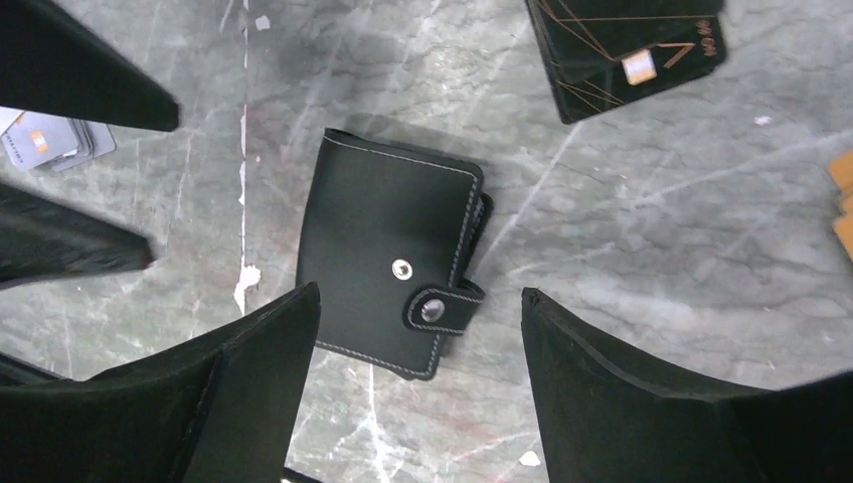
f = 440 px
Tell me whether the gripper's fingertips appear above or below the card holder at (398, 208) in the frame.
below
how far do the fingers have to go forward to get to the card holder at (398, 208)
4.6 centimetres
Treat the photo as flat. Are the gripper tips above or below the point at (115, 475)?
above
